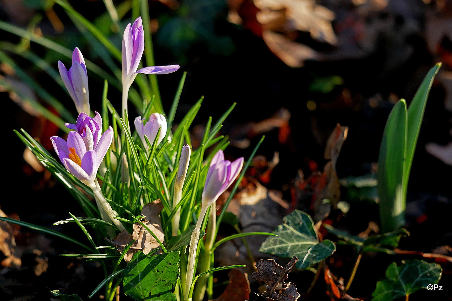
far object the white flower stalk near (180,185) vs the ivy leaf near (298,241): The ivy leaf
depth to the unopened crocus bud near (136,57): 8.8 inches
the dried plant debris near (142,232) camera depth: 9.1 inches
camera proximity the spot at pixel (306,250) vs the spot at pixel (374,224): The spot at pixel (306,250)
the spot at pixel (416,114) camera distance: 11.1 inches
